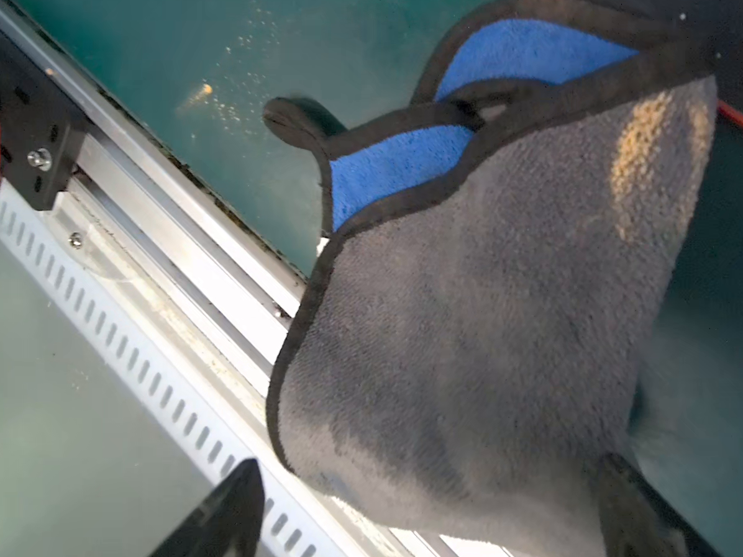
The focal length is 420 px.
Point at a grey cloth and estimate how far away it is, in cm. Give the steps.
Pixel: (514, 308)
Edges: (425, 531), (523, 132)
Apparent size = √((523 - 425)² + (531 - 132)²) = 411 px
Real size ≈ 12.5 cm
Depth = focal length × real size / apparent size = 420 × 12.5 / 411 = 12.8 cm
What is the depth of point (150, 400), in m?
0.27
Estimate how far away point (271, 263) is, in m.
0.22
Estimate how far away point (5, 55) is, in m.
0.26
